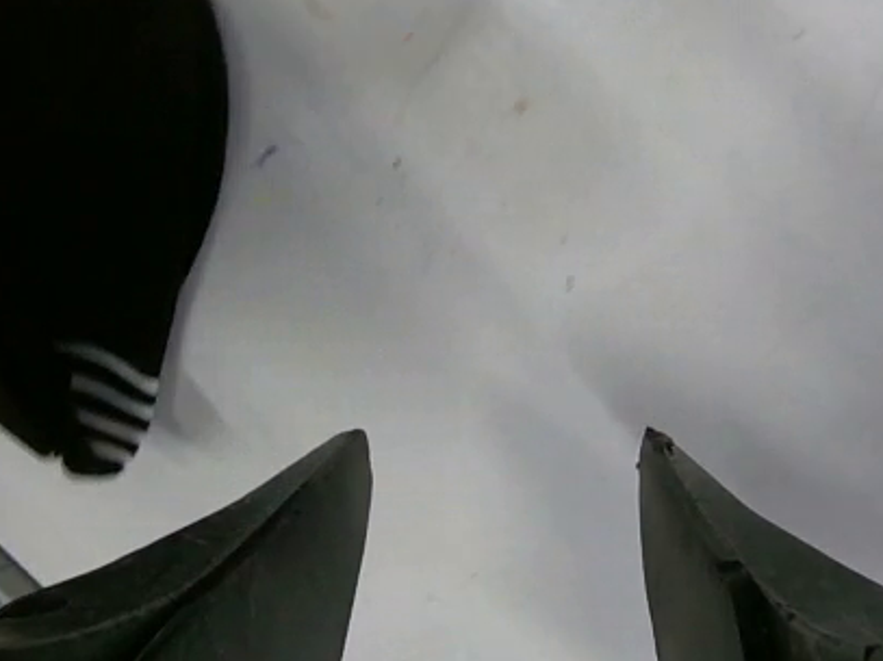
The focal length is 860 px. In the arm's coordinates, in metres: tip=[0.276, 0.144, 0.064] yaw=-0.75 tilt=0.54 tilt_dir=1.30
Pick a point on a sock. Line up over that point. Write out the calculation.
Sock: pixel (72, 94)
Going straight down, the gripper lands at: (574, 337)
Error right in the image: about -0.122 m
Error up in the image: about 0.052 m
Image right, in the arm's axes = (cos(yaw), sin(yaw)) = (cos(-0.75), sin(-0.75)) = (0.732, -0.682)
Image up, in the arm's axes = (-sin(yaw), cos(yaw)) = (0.682, 0.732)
Move = error right * image right + error up * image up = -0.122 * (0.732, -0.682) + 0.052 * (0.682, 0.732) = (-0.054, 0.121) m
Target = tip + move = (0.276, 0.144) + (-0.054, 0.121) = (0.222, 0.265) m
Length of the move = sqrt((-0.054)^2 + 0.121^2) = 0.133 m
Lined up already (within 0.02 m)? 0.133 >= 0.02, so no
